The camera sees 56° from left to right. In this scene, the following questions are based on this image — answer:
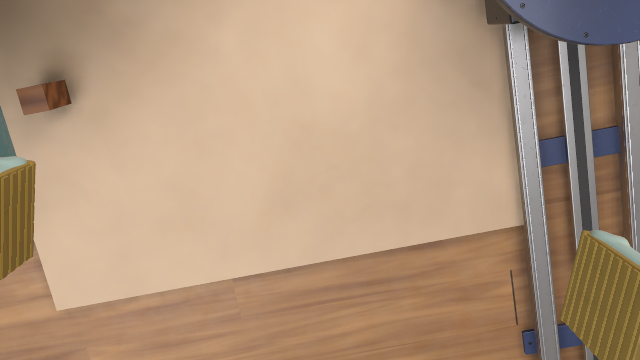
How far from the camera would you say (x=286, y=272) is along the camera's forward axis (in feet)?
4.507

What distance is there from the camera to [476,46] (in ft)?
4.077

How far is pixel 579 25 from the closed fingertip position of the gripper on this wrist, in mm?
952

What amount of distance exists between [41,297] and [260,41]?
2.512 ft

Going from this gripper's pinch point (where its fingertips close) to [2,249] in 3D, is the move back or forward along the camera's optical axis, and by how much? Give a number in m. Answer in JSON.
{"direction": "back", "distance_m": 0.024}

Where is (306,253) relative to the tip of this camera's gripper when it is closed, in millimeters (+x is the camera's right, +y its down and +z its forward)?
(-26, 143, 1146)

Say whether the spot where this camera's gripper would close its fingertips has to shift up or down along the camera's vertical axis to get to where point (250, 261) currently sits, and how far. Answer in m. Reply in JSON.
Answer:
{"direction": "down", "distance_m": 0.161}

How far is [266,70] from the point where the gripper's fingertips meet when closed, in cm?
108.0

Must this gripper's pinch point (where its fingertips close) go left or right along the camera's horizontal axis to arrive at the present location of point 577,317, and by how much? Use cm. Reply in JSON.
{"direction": "right", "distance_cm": 8.7}

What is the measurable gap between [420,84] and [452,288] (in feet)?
1.568

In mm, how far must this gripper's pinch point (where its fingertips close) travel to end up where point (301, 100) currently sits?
1080

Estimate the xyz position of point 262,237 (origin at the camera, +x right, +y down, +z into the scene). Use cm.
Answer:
(-12.7, 12.7, 133.3)

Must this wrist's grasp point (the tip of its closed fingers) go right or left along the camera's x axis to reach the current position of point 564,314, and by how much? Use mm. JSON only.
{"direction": "right", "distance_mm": 86}

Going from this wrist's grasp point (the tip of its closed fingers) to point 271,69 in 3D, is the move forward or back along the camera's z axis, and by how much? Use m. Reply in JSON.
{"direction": "forward", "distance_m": 1.046}

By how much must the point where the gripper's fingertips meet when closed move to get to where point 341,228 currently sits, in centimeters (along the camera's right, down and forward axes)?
(5.1, 8.7, 113.3)

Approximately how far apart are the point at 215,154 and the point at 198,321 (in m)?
0.402

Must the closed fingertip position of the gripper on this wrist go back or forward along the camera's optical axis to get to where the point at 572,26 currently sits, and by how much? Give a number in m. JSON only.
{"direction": "forward", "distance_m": 0.801}

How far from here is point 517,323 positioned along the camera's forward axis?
55.80 inches

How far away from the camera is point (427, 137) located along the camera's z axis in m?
1.287

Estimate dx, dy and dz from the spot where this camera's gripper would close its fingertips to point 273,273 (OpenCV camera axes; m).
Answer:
(-0.102, 0.192, 1.175)
